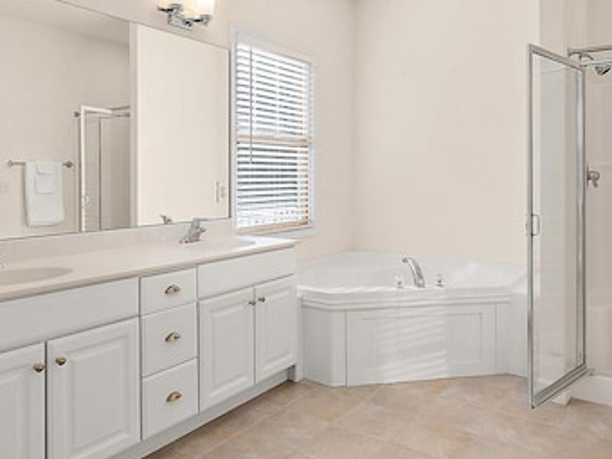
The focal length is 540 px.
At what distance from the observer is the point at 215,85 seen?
3.26m

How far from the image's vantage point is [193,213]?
318cm

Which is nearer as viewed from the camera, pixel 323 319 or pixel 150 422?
pixel 150 422

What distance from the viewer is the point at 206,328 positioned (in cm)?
257

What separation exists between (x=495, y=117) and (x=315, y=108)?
4.47 feet

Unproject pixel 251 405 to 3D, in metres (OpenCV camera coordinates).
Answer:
(-0.29, 0.92, 3.00)

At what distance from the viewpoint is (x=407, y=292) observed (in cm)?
327

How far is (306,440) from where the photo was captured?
8.61ft

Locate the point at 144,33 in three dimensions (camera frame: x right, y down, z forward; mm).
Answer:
(-861, -1052, 2823)

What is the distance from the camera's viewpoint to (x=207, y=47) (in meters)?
3.18

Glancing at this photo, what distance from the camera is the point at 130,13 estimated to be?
2747 millimetres

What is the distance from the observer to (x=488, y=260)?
13.5 ft

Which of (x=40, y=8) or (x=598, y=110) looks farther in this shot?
(x=598, y=110)

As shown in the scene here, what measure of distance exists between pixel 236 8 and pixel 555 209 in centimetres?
225

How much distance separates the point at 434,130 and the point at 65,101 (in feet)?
9.17

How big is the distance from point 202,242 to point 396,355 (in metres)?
1.32

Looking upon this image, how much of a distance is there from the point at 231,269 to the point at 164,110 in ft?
3.23

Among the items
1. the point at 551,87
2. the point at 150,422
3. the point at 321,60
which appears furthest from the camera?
the point at 321,60

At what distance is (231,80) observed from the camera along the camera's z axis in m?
3.36

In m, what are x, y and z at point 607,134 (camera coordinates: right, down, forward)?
(1.79, -0.57, 3.17)

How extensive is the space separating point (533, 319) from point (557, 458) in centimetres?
62

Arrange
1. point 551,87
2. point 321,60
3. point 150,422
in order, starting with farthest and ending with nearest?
point 321,60, point 551,87, point 150,422

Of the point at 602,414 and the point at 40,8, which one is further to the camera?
the point at 602,414
